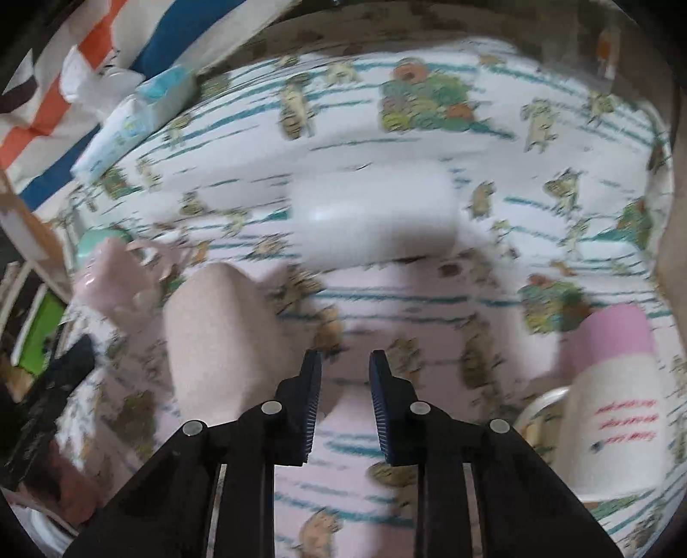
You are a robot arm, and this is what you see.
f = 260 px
What's the depth to the beige cup at pixel column 223, row 339? A rough figure will do. Write numbers in words.
Twelve centimetres
Which one's further back, the spot at pixel column 555, row 369 or the spot at pixel column 387, row 409?
The spot at pixel column 555, row 369
Which is farther from the spot the photo was taken from, the white cup at pixel column 374, row 219 or the spot at pixel column 196, row 265?
The spot at pixel column 196, row 265
Could you figure out which of the spot at pixel column 185, row 155 and the spot at pixel column 217, row 308 is farther away?
The spot at pixel column 185, row 155
what is distance between the beige cup at pixel column 223, row 339 and the spot at pixel column 217, row 308
A rough figure will do. Write numbers in words.
Two centimetres
